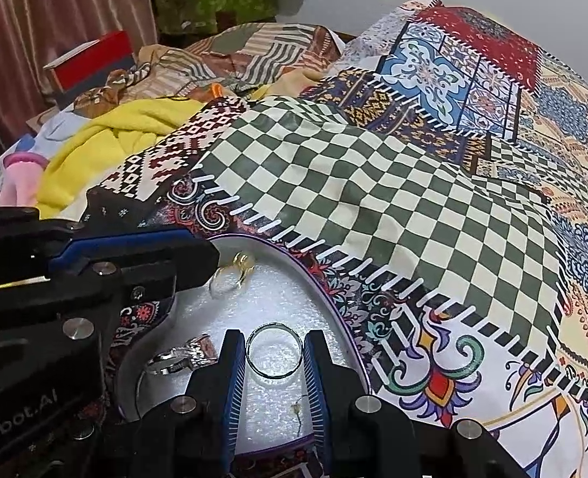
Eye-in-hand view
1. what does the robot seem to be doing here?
picking up or placing jewelry at a dish
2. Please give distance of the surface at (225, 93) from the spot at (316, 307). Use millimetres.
~275 millimetres.
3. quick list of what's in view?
black gripper, rings, shallow dish, patterned fabric, yellow cloth, red box-like item
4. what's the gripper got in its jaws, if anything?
a thin ring
